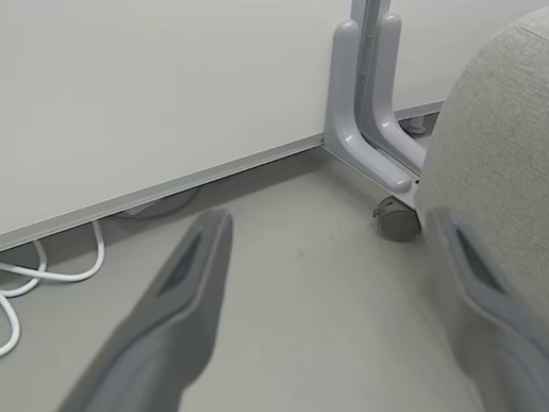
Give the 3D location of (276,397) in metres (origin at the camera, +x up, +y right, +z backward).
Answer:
(-0.182, 0.003, -0.505)

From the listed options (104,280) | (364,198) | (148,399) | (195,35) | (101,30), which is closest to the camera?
(148,399)

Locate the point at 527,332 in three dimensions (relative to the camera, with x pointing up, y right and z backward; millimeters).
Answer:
(-16, 32, -63)

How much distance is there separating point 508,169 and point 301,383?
0.929ft

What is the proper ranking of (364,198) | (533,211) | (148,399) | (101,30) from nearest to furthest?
(148,399) < (533,211) < (101,30) < (364,198)

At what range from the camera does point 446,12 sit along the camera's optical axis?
74.0cm

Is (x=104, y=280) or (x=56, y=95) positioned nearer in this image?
(x=56, y=95)

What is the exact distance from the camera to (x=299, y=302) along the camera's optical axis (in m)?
0.60

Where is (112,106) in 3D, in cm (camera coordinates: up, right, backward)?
(10.1, -16.1, -54.6)

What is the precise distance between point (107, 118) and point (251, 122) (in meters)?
0.18

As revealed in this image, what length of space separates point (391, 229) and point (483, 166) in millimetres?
266

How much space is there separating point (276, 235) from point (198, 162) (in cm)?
13.7

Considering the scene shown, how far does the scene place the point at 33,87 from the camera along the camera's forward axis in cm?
49.5

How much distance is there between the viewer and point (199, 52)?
56.4 cm

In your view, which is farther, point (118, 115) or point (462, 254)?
point (118, 115)

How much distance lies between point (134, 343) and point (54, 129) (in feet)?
1.63

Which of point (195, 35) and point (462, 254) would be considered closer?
point (462, 254)

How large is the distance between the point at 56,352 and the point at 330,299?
11.21 inches

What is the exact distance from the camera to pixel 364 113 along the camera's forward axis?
0.77 m

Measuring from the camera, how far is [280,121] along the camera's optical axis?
0.69m

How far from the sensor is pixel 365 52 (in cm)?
71.3

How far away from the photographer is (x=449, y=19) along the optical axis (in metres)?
0.75

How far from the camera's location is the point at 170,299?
86mm
